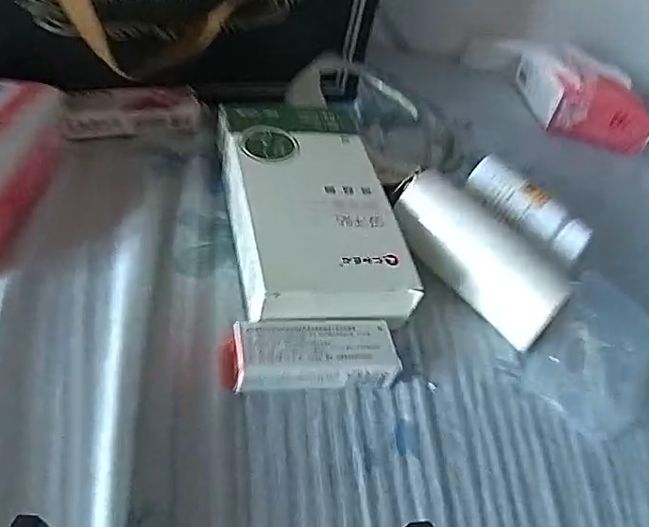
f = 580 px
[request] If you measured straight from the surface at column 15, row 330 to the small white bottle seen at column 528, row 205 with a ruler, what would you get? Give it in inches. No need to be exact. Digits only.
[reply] 11
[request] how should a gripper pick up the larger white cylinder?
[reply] Close the jaws across its round body near the middle, with light force, and watch that it doesn't roll.
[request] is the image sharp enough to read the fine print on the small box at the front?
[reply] No, the image is too soft and the fine print is just a blur.
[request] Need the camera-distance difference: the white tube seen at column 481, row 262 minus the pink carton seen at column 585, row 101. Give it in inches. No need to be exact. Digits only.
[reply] -7
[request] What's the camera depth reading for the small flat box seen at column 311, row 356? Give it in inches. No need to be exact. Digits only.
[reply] 9
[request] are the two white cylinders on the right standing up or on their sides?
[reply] Both are lying on their sides.
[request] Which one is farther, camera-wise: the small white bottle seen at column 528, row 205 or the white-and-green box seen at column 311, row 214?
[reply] small white bottle
